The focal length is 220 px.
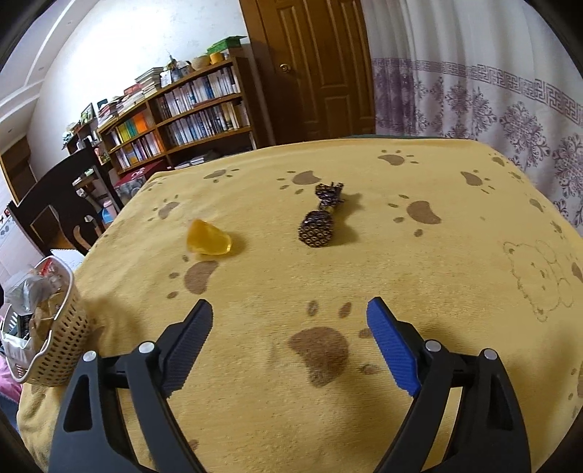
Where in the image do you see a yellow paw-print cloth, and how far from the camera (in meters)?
[437,291], 0.149 meters

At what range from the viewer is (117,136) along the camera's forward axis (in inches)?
61.91

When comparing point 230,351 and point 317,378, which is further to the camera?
point 230,351

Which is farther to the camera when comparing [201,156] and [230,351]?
[201,156]

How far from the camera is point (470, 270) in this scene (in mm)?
152

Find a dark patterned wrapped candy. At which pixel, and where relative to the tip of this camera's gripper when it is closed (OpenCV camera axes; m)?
(321, 218), offset (0.028, -0.056, 0.076)

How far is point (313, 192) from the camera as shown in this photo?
0.28 meters

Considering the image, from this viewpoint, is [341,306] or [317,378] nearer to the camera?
[317,378]

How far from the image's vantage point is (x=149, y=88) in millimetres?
1173

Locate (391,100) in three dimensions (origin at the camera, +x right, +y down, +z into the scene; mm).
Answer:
(578, -798, 1004)

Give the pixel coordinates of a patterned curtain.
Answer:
(491, 98)

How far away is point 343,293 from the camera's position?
17.0 cm

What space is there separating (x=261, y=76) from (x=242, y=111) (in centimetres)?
32.1

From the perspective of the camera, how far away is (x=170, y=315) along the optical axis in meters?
0.18

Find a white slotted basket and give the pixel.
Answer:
[62, 349]

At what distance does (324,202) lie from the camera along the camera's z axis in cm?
23.5

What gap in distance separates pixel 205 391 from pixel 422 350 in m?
0.14

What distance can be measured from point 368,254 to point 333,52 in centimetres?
160.6

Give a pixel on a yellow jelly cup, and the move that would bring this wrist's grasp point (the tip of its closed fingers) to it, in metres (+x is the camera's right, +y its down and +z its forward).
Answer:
[208,240], offset (-0.084, -0.035, 0.090)

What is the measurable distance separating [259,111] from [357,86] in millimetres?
738

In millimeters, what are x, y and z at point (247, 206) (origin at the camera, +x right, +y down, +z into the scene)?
(-55, -43, 287)

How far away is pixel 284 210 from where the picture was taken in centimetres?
26.6
